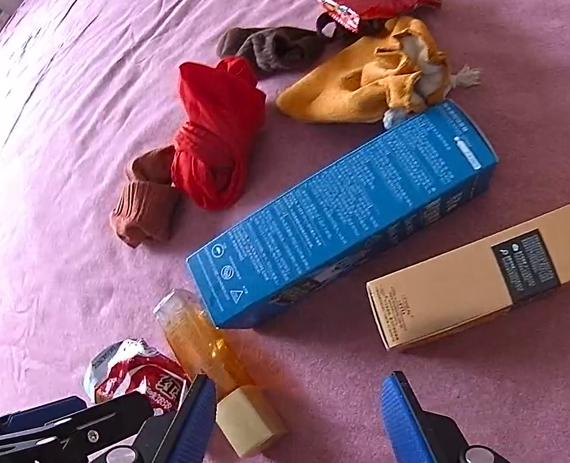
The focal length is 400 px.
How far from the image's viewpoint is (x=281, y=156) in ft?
0.931

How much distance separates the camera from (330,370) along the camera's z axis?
216 millimetres

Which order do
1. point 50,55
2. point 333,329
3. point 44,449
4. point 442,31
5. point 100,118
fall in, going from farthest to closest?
1. point 50,55
2. point 100,118
3. point 442,31
4. point 333,329
5. point 44,449

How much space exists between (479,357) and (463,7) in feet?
0.903

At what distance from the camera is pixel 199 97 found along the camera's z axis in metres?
0.255

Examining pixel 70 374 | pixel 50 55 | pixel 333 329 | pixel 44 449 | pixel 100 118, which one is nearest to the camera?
pixel 44 449

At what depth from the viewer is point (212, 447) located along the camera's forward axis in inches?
9.04

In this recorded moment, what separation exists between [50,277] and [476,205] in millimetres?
407

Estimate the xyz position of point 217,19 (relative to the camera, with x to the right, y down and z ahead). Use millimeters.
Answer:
(-77, -243, 397)

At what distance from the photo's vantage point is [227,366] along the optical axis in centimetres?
22.8

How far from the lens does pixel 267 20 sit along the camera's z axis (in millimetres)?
358

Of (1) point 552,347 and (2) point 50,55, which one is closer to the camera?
(1) point 552,347

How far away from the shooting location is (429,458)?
0.240 feet

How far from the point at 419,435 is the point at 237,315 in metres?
0.140

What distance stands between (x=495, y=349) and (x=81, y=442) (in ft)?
0.674

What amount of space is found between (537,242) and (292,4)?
322 millimetres

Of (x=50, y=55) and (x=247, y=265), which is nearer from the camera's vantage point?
(x=247, y=265)

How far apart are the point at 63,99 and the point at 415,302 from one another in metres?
0.565

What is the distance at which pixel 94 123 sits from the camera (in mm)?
429

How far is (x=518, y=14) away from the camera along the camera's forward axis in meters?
0.246

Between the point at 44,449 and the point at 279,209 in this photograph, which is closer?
the point at 44,449

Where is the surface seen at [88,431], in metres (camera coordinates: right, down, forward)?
(-0.082, 0.080, 0.132)

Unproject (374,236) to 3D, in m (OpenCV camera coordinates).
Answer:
(0.045, 0.002, 0.193)
